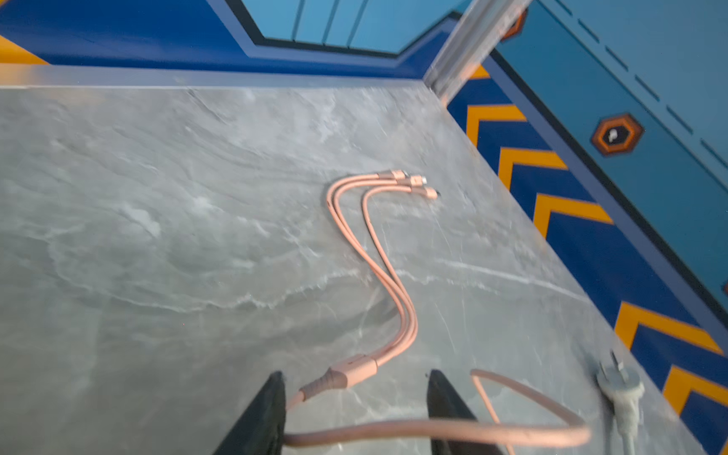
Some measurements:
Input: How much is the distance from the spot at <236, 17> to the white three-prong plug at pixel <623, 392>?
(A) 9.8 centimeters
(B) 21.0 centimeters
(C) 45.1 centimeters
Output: (C) 45.1 centimeters
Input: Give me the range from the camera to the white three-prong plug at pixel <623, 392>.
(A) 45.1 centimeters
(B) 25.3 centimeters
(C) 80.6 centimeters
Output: (B) 25.3 centimeters
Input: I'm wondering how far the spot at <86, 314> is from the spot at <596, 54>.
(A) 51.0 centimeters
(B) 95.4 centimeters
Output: (A) 51.0 centimeters
